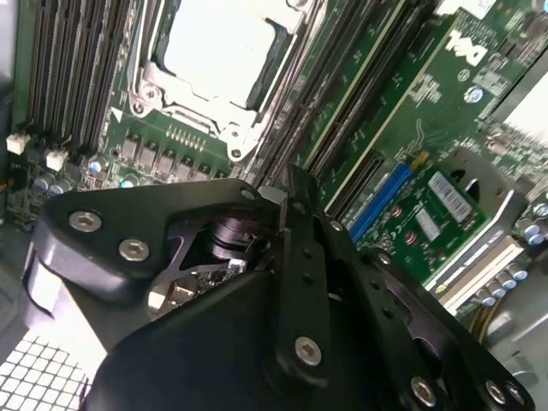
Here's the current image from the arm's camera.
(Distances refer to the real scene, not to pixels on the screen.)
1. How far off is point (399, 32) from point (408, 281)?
0.110 m.
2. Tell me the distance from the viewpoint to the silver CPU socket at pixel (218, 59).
0.157 m.
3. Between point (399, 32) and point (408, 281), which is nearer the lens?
Point (408, 281).
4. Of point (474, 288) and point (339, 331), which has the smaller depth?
Point (339, 331).
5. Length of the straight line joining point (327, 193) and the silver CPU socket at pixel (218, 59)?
0.091 m.
